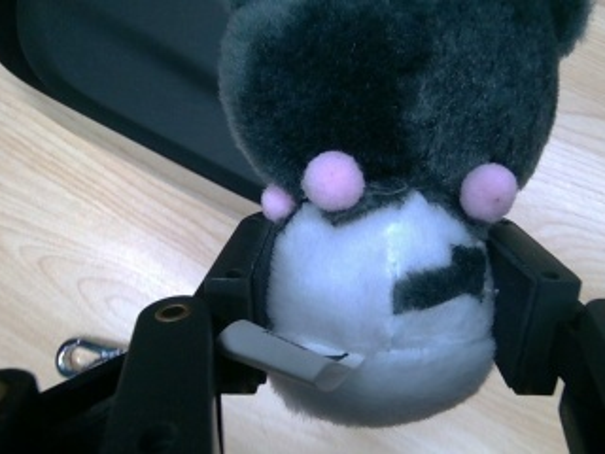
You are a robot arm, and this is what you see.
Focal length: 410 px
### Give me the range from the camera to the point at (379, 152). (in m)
0.06 m

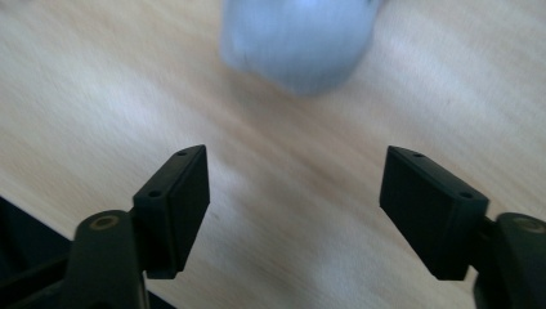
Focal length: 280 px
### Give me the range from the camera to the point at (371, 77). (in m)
0.13 m

